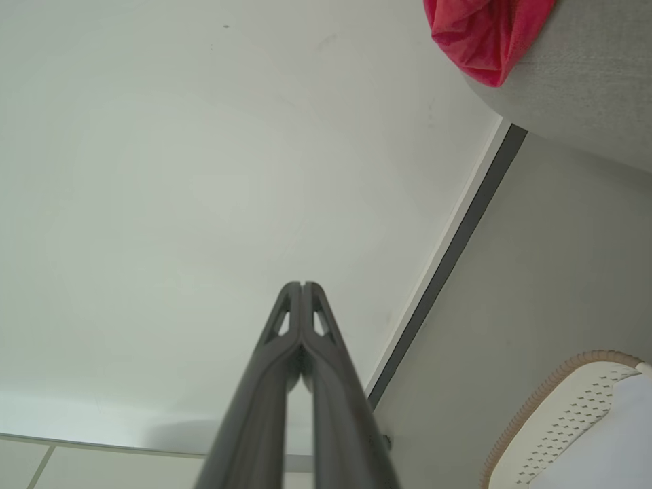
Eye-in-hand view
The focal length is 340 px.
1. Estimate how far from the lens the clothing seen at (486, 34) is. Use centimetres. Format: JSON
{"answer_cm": 25.9}
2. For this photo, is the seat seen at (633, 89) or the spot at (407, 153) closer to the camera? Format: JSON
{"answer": "seat seen at (633, 89)"}
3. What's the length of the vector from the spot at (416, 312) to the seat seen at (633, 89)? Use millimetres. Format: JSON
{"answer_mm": 736}
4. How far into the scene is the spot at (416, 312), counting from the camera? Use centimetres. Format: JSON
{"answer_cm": 88.2}
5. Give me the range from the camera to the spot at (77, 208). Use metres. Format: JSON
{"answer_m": 0.643}
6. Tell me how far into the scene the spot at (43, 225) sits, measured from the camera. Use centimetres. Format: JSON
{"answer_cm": 64.6}
